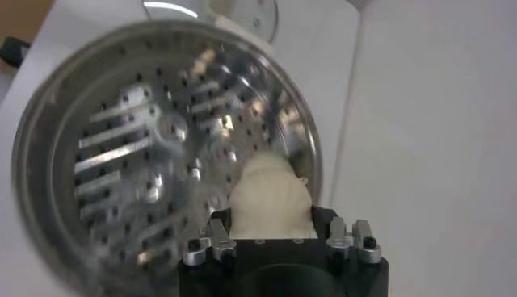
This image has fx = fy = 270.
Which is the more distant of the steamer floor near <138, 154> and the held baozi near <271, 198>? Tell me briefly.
Probably the steamer floor.
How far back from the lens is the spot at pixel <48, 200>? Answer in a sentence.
That's 10.0 inches.
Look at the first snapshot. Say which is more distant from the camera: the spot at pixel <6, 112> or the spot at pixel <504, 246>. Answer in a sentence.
The spot at pixel <6, 112>, it's more distant.
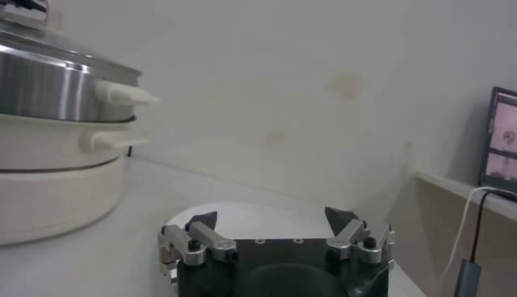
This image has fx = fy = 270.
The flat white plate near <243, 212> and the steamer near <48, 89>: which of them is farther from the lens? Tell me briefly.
The flat white plate.
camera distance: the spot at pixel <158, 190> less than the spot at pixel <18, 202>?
No.
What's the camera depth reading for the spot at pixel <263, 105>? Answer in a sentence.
That's 27.5 inches.
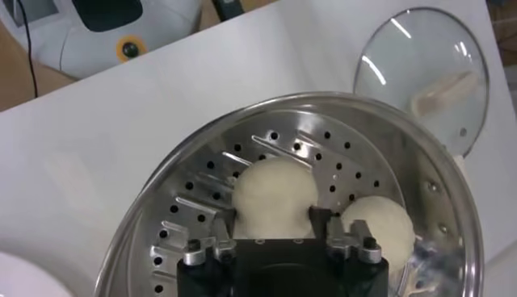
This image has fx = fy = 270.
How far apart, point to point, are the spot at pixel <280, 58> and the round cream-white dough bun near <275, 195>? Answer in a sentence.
My estimate is 9.9 inches.
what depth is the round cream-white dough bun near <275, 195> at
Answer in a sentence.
The camera is 9.0 inches from the round cream-white dough bun near <275, 195>.
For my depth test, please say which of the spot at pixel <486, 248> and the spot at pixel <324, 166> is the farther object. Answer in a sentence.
The spot at pixel <486, 248> is more distant.
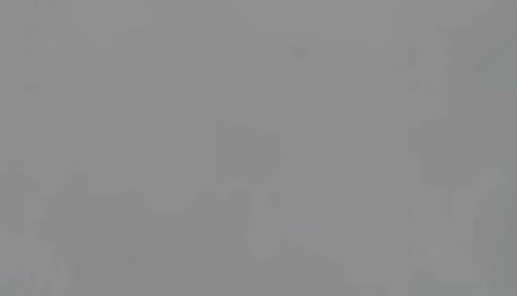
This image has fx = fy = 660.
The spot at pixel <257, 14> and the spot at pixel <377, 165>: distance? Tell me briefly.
Just about 7.8 inches.
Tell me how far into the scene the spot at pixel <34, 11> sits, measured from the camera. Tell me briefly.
Maybe 28.6 inches.
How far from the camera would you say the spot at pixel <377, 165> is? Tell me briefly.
Roughly 26.8 inches.
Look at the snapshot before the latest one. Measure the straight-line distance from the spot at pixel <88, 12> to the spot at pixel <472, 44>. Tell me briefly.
~37.2 inches
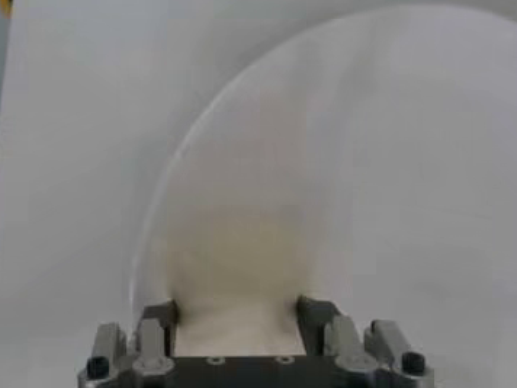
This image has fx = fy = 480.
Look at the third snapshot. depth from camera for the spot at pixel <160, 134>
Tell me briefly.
Roughly 14.1 inches.
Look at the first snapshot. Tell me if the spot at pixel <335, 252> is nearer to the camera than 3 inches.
No.
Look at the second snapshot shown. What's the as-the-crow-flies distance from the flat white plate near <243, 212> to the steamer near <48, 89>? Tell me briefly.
13.4 inches
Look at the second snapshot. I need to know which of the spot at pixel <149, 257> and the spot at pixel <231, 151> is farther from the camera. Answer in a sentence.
The spot at pixel <231, 151> is further away.
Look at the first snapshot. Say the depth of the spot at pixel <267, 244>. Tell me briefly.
About 6.1 inches from the camera.
